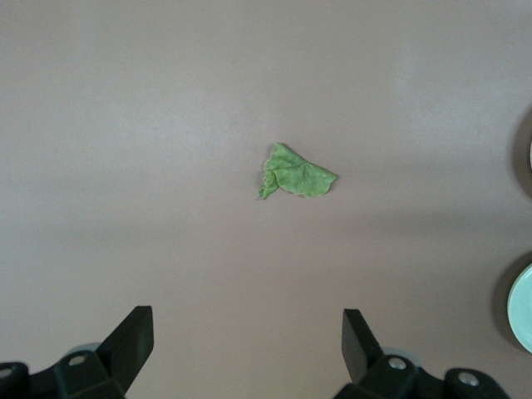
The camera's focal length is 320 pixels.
The lettuce at (296,174): lateral and vertical shift needed to align the TCP, in centimeters? Leave out the unit. Count left and up as positive.

(-5.4, 7.6)

What is the distance between the camera and the lettuce at (296,174), in centimeters? Leave out the unit.

51.6

